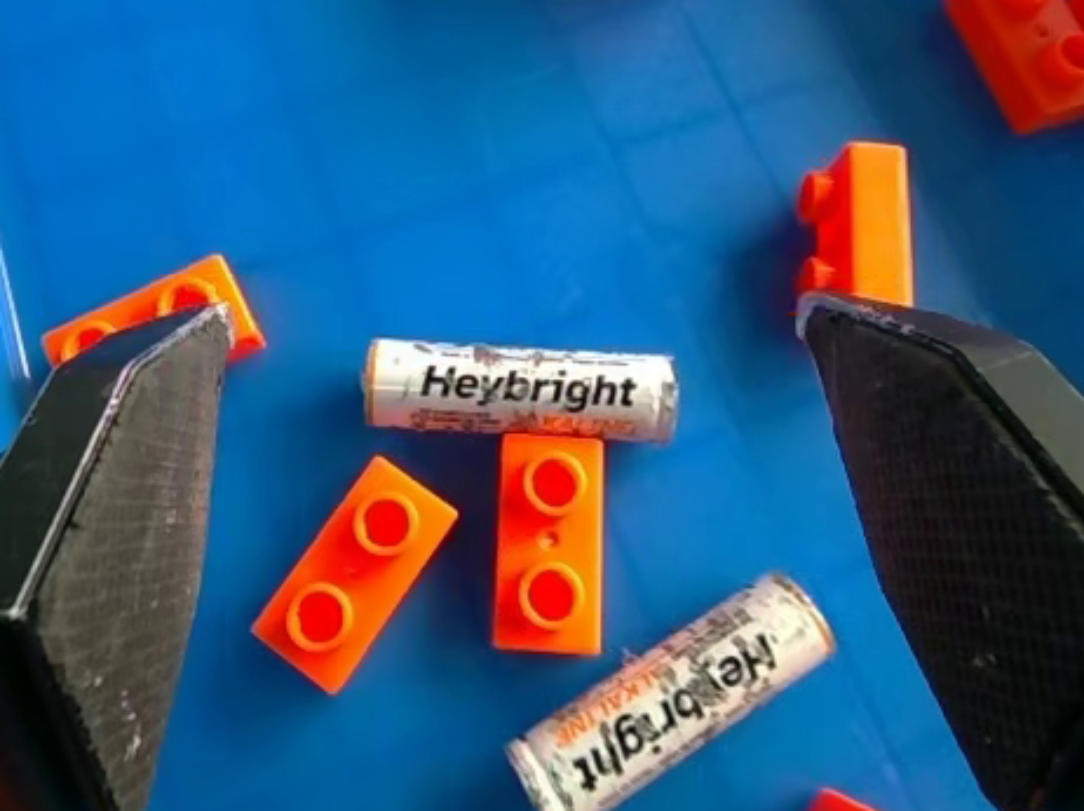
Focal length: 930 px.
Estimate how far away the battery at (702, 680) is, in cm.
12.6
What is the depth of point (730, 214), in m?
0.162
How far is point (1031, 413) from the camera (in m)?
0.067
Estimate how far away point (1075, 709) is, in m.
0.061
